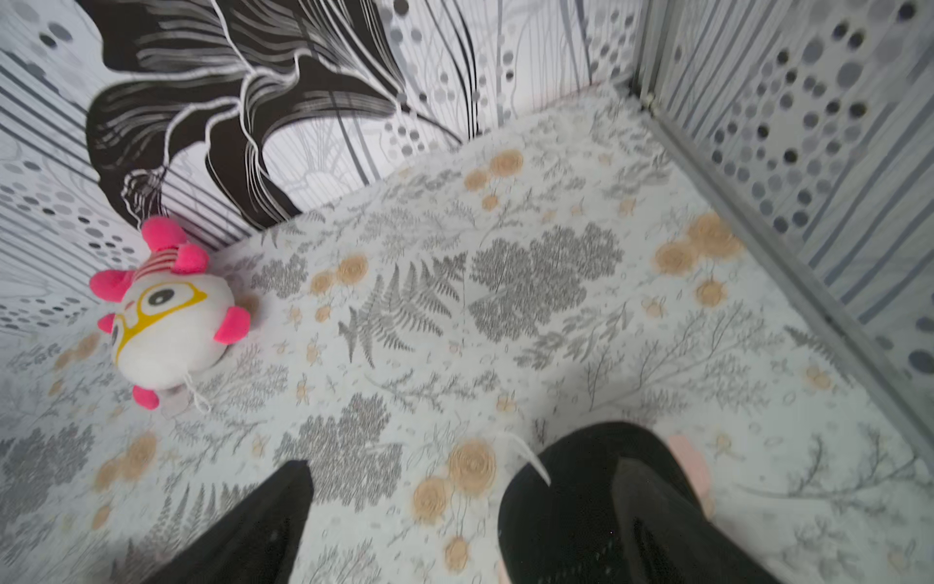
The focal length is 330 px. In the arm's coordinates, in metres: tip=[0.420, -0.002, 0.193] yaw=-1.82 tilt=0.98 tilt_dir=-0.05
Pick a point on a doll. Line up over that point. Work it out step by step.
Doll: pixel (571, 496)
Spot straight below the gripper: (528, 479)
Offset right in the image ≈ 0.030 m
Offset up in the image ≈ -0.007 m
Image right, in the arm's axes = (cos(yaw), sin(yaw)) = (cos(-1.82), sin(-1.82)) = (-0.247, -0.969)
Image up, in the arm's axes = (-sin(yaw), cos(yaw)) = (0.969, -0.247)
Move = offset right × image right + offset up × image up = 0.030 × (-0.247, -0.969) + (-0.007) × (0.969, -0.247) = (-0.014, -0.027) m
New position = tip + move = (0.420, -0.002) + (-0.014, -0.027) = (0.406, -0.029) m
Distance to move = √((-0.014)² + (-0.027)²) = 0.030 m
Already lined up (within 0.02 m)? 0.030 ≥ 0.02, so no
